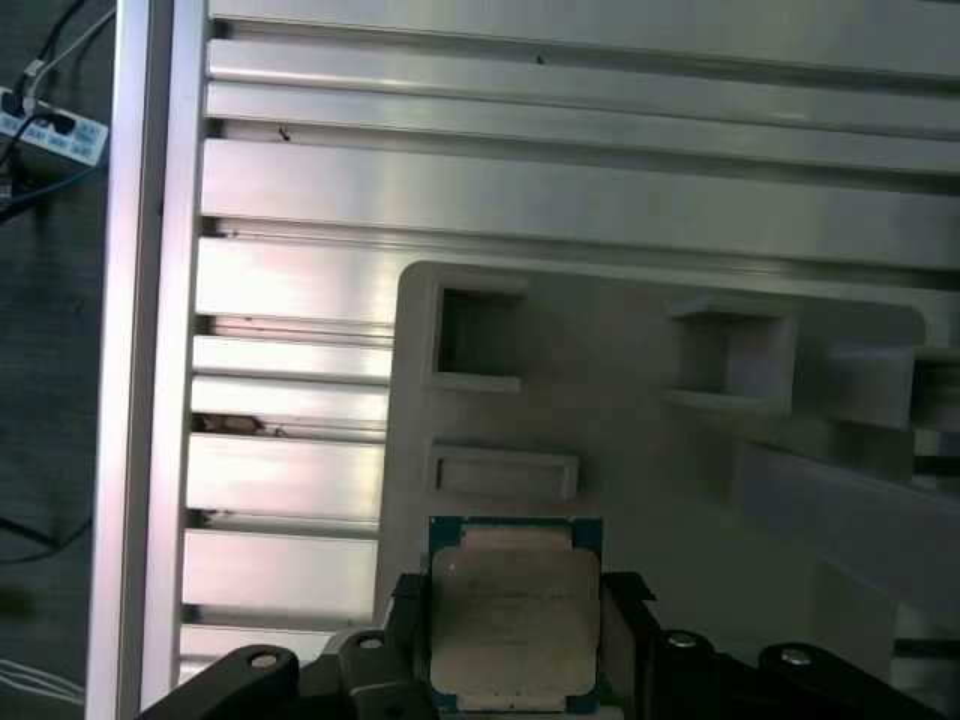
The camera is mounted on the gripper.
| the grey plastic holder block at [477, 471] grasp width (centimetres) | 1.7 |
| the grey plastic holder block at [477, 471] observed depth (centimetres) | 22.6 |
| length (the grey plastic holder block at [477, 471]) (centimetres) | 5.6 |
